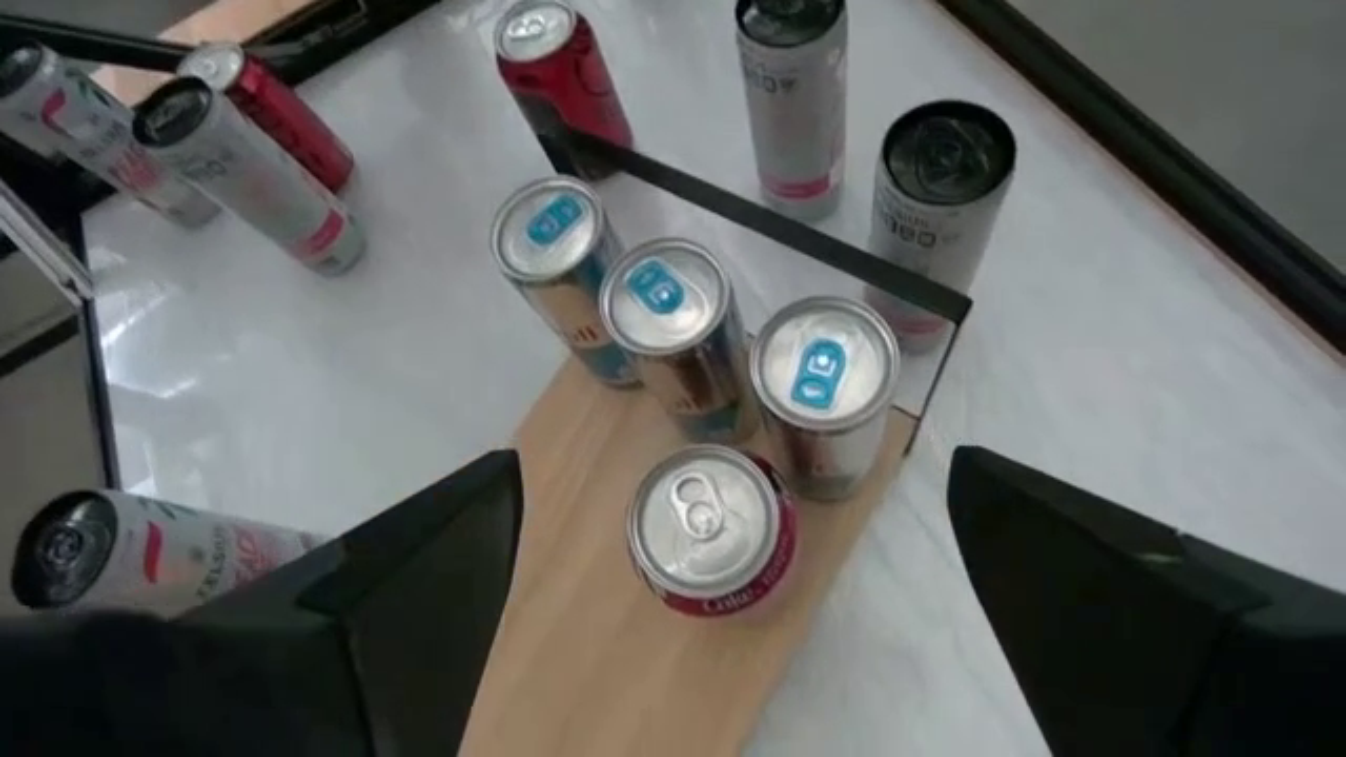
The width of the red aluminium beverage can @ 711,524 is 0.060 m.
Going straight from the red canned beverage @ 236,74 to the red aluminium beverage can @ 711,524 covers 0.483 m.
Between the red canned beverage @ 236,74 and the red aluminium beverage can @ 711,524, the greater distance from the camera belongs to the red canned beverage.
